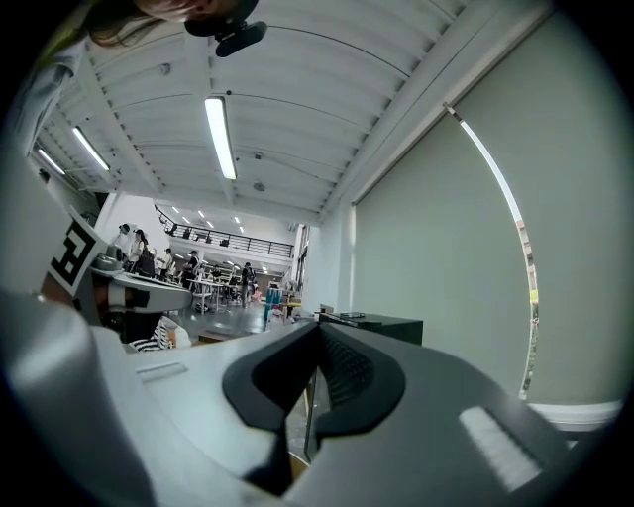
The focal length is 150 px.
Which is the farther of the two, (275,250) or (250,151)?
(275,250)

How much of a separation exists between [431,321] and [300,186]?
256.0 centimetres

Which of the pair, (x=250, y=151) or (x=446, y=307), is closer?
(x=446, y=307)

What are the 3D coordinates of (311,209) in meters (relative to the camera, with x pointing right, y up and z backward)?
(-0.180, 0.861, -3.221)

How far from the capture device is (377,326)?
49.1 cm

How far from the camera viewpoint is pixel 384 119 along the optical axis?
1.18 meters

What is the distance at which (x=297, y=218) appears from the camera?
3.15 m

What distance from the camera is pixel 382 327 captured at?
1.630 feet

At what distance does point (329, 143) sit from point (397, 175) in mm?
937

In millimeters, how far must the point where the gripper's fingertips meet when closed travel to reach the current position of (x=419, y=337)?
754

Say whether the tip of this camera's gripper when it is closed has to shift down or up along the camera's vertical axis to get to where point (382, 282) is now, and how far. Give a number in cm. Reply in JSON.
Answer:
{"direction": "down", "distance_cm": 28.7}

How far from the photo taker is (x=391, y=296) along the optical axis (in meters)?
1.23

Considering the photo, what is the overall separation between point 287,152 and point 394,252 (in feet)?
6.03

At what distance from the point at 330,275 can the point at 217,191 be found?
9.481ft

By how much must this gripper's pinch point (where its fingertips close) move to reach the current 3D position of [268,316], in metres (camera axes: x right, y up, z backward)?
(-0.960, -1.246, -2.506)

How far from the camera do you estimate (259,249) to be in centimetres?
496.7

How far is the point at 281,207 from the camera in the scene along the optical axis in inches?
121.64

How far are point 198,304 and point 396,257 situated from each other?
14.243ft

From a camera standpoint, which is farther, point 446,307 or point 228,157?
point 228,157

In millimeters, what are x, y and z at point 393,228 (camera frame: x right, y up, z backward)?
(726, 197, -1366)

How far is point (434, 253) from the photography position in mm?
898

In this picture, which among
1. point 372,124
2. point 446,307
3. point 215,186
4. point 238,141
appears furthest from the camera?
point 215,186

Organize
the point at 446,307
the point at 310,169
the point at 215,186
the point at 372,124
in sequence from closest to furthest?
1. the point at 446,307
2. the point at 372,124
3. the point at 310,169
4. the point at 215,186

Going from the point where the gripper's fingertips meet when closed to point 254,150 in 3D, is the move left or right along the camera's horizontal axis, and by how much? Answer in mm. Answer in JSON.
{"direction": "left", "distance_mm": 907}

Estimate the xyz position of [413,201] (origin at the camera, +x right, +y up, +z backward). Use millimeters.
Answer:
(822, 410, -1148)

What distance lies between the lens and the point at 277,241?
5090 mm

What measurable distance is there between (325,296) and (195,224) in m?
5.20
